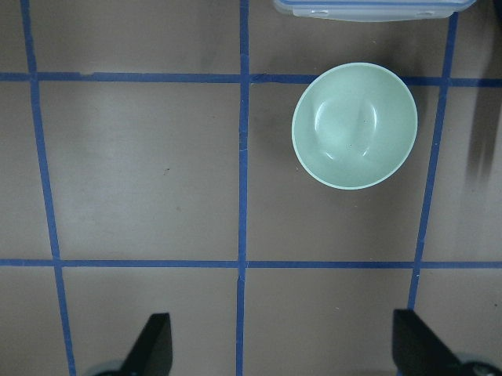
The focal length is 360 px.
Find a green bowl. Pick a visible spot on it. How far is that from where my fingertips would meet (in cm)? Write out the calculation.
Where the fingertips would meet: pixel (279, 319), depth ≈ 16.0 cm
Green bowl: pixel (354, 129), depth ≈ 44.3 cm
Ahead = object depth - fingertip depth = 44.3 - 16.0 = 28.3 cm
Right of the fingertips ≈ 11.2 cm
Down from the fingertips ≈ -12.9 cm
Straight-line distance = sqrt(ahead^2 + right^2 + down^2) = sqrt(28.3^2 + 11.2^2 + (-12.9)^2) = 33.1 cm
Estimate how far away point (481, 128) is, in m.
0.451
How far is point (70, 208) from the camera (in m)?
0.467
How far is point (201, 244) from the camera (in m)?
0.484
